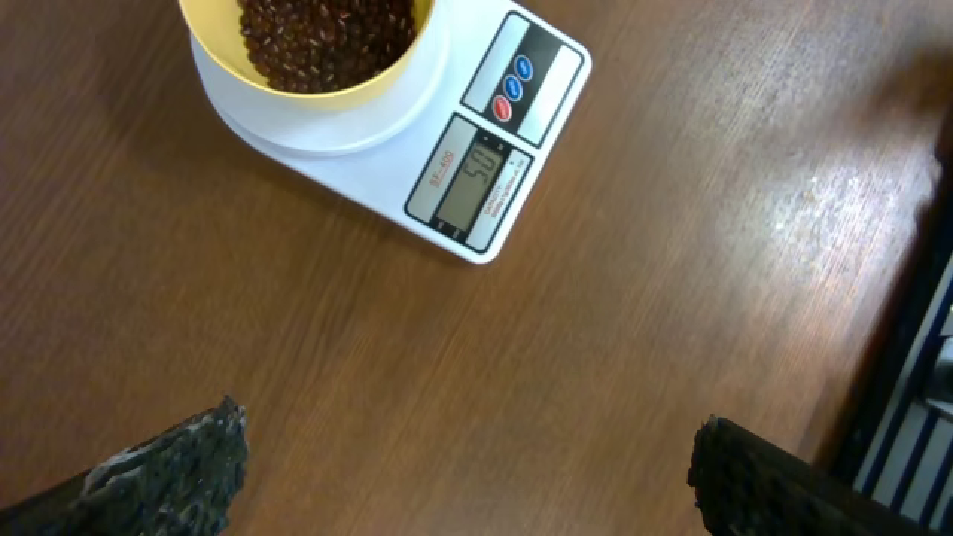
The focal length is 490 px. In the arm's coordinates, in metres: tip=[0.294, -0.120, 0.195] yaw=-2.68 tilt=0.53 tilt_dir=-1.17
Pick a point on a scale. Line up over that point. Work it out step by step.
Scale: at (432, 155)
Going straight down, the gripper lands at: (464, 348)
Error right in the image ≈ -0.019 m
Error up in the image ≈ 0.114 m
Image right, in the arm's axes = (cos(yaw), sin(yaw)) = (cos(-2.68), sin(-2.68)) = (-0.895, -0.445)
Image up, in the arm's axes = (-sin(yaw), cos(yaw)) = (0.445, -0.895)
Move = error right × image right + error up × image up = -0.019 × (-0.895, -0.445) + 0.114 × (0.445, -0.895) = (0.068, -0.094) m
Goal = tip + move = (0.294, -0.120) + (0.068, -0.094) = (0.362, -0.214) m
Distance to move = √(0.068² + (-0.094)²) = 0.116 m
Lined up before the move (within 0.02 m)? 0.116 ≥ 0.02, so no
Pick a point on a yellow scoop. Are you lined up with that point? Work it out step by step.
Yellow scoop: at (213, 34)
Going straight down, the gripper lands at: (464, 348)
Error right in the image ≈ -0.123 m
Error up in the image ≈ 0.155 m
Image right, in the arm's axes = (cos(yaw), sin(yaw)) = (cos(-2.68), sin(-2.68)) = (-0.895, -0.445)
Image up, in the arm's axes = (-sin(yaw), cos(yaw)) = (0.445, -0.895)
Move = error right × image right + error up × image up = -0.123 × (-0.895, -0.445) + 0.155 × (0.445, -0.895) = (0.179, -0.084) m
Goal = tip + move = (0.294, -0.120) + (0.179, -0.084) = (0.473, -0.204) m
Distance to move = √(0.179² + (-0.084)²) = 0.198 m
Lined up (within 0.02 m)? 0.198 ≥ 0.02, so no
